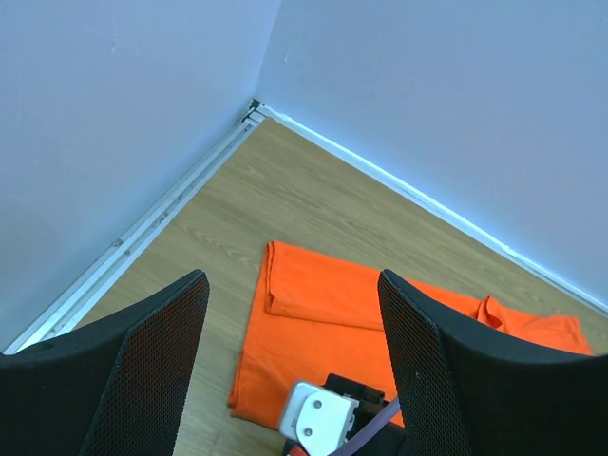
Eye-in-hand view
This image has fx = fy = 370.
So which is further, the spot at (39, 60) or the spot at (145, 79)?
The spot at (145, 79)
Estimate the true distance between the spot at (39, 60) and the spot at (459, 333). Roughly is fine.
13 inches
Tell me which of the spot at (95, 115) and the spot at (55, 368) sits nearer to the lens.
The spot at (55, 368)
